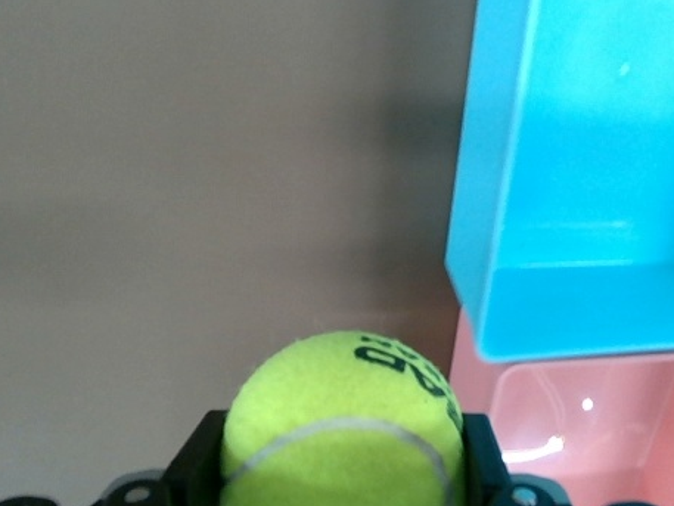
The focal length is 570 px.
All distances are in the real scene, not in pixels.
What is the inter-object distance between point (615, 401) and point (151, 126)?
45.0 cm

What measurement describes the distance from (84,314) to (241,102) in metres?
0.18

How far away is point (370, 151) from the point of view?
1.213 feet

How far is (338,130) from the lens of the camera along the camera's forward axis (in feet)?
1.19

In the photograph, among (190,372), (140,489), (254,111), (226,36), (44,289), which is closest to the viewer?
(140,489)

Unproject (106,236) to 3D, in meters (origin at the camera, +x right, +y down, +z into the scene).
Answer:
(-0.145, -0.011, 0.374)

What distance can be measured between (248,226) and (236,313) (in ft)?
0.22

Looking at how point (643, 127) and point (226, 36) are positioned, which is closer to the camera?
point (226, 36)

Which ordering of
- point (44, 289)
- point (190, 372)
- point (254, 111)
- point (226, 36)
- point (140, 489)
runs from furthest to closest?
point (190, 372)
point (44, 289)
point (254, 111)
point (226, 36)
point (140, 489)

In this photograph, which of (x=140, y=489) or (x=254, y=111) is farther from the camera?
(x=254, y=111)

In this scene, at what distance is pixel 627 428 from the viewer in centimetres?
52.2

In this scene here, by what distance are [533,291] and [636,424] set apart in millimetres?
242

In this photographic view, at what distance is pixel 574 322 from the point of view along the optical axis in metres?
0.35

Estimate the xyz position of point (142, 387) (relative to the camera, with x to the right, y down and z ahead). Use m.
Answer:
(-0.139, 0.096, 0.428)

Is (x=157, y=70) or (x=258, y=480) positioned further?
(x=157, y=70)

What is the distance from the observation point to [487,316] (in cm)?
35.5

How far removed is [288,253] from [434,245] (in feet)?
0.34

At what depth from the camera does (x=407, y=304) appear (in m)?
0.43

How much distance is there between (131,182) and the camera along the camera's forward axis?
1.183ft

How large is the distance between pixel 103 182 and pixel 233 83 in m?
0.10

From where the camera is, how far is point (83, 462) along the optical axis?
1.480 ft

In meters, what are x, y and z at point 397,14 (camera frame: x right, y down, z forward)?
(0.036, -0.143, 0.334)

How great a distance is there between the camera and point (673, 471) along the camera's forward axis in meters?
0.52
